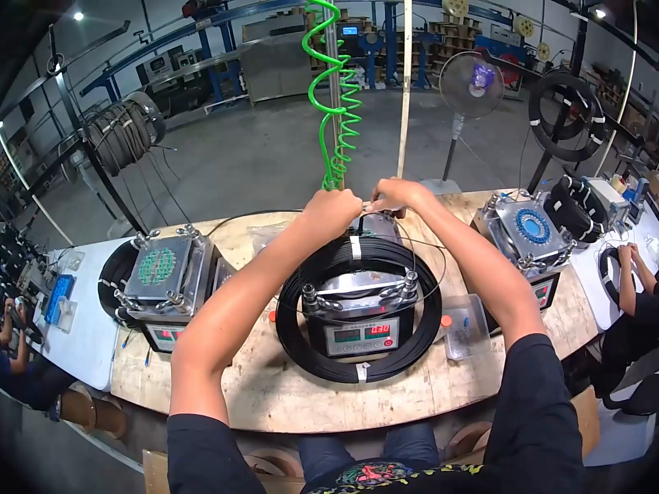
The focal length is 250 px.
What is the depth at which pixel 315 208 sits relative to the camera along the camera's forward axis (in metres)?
0.370

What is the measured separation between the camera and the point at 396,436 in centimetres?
56.0

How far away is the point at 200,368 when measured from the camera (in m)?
0.234

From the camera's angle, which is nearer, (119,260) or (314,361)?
(314,361)

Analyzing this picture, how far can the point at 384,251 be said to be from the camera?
414 millimetres

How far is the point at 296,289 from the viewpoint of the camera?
0.431 m

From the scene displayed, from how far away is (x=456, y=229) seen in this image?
13.62 inches

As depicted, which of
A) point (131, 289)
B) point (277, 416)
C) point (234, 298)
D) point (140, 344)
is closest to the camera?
point (234, 298)

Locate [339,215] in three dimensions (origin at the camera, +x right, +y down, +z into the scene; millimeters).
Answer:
(14, -47, 371)

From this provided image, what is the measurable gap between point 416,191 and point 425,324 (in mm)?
259

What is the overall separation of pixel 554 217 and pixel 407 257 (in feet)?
2.929

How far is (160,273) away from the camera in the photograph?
0.476 metres

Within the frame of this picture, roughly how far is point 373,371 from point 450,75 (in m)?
1.478

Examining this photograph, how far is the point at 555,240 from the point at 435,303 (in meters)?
0.369

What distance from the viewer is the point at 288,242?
0.331 m

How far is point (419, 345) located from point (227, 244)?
2.332 feet

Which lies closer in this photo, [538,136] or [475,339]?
[475,339]

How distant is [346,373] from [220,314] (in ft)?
1.065

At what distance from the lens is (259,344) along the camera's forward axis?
0.646 meters

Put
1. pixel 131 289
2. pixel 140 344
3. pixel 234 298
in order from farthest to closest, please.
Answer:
pixel 140 344 > pixel 131 289 > pixel 234 298

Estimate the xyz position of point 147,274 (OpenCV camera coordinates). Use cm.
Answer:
(-42.3, 7.3, 47.6)

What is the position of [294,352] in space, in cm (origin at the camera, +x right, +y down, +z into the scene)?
(-6.8, 20.6, 45.7)

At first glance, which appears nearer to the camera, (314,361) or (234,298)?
(234,298)
